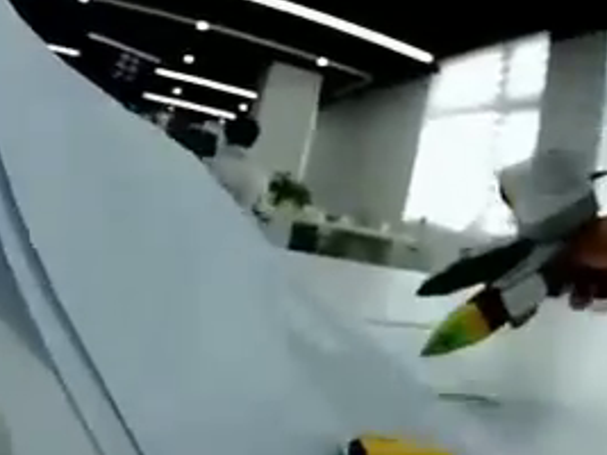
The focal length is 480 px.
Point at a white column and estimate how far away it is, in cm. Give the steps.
Location: (287, 108)
Endpoints: (254, 113), (314, 125)
Size in pixels = √((314 − 254)² + (125 − 113)²) = 61 px
Actual size ≈ 81.7 cm
Distance = focal length × actual size / size in pixels = 480 × 81.7 / 61 = 642.9 cm
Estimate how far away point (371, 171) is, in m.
5.962
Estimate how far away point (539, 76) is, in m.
3.611
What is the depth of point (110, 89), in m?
2.757
